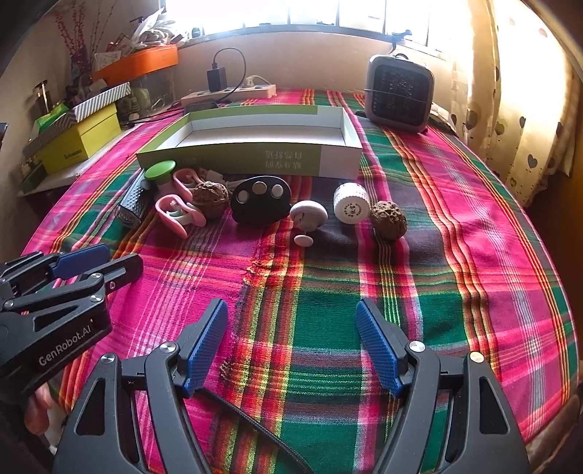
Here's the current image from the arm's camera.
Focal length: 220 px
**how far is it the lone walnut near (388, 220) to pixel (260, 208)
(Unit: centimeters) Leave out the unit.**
9.2

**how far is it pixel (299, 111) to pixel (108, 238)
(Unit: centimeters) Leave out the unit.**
29.1

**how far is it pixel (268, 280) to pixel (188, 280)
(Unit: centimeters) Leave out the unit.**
5.4

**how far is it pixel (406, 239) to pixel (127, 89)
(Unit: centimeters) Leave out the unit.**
68.7

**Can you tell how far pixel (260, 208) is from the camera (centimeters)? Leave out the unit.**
16.1

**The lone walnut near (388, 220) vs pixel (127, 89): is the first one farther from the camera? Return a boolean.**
false

